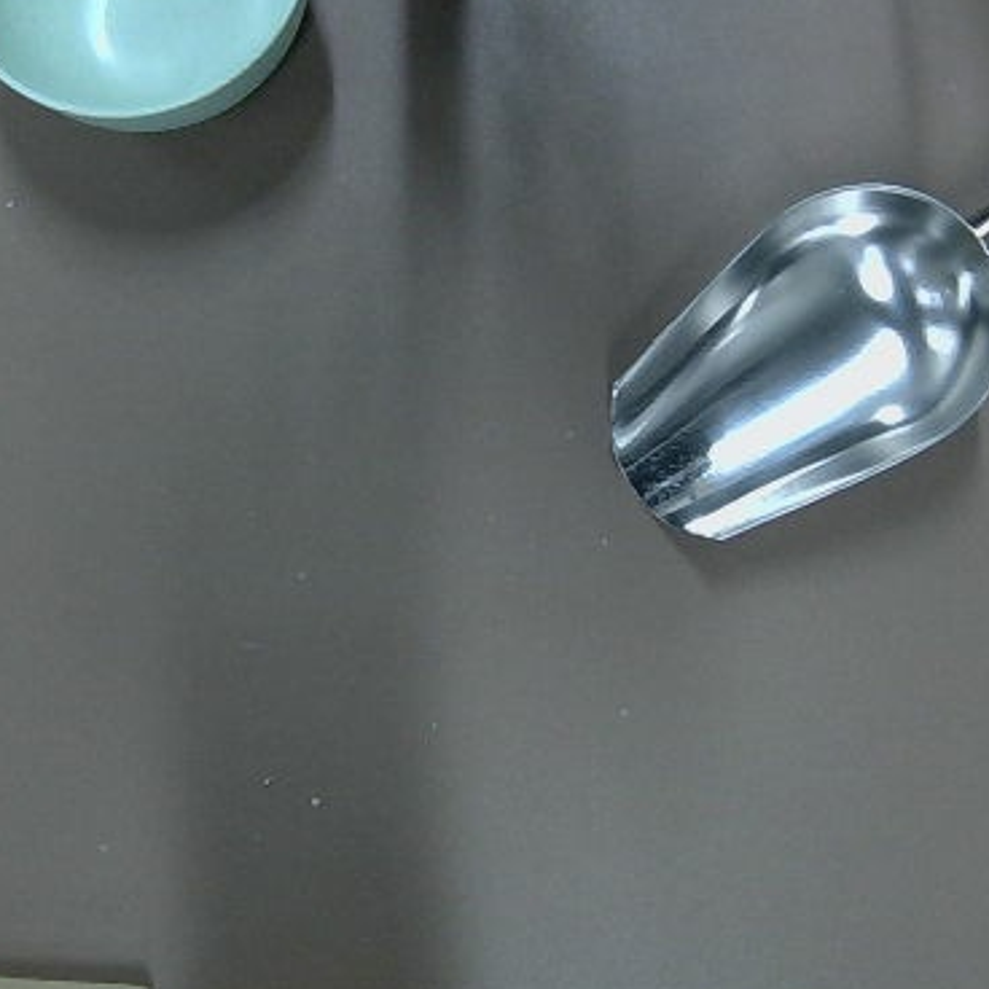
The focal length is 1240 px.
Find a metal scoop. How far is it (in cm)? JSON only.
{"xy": [845, 342], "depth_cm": 45.1}
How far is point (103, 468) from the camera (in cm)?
47.7
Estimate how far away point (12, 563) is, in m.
0.472
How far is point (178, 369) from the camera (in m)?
0.481
